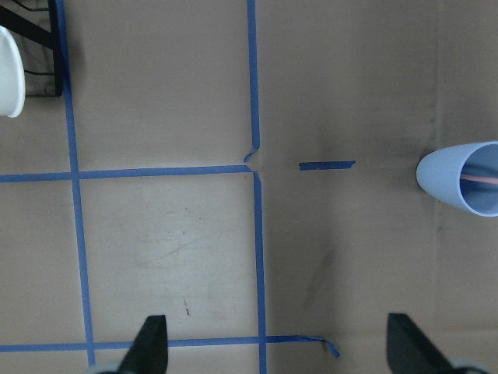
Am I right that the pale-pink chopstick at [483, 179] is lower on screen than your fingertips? No.
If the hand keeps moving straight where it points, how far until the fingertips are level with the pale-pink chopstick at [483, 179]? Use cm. In the pointing direction, the distance still to close between the jaws and the pale-pink chopstick at [483, 179] is 27.3 centimeters.
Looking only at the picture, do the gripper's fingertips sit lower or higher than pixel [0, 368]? In the picture, the gripper's fingertips appear higher than pixel [0, 368].
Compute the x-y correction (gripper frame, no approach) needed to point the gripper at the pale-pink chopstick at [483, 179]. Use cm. To center the pale-pink chopstick at [483, 179] on the tool axis, the gripper moves 26.5 centimeters to the right and 3.9 centimeters up.
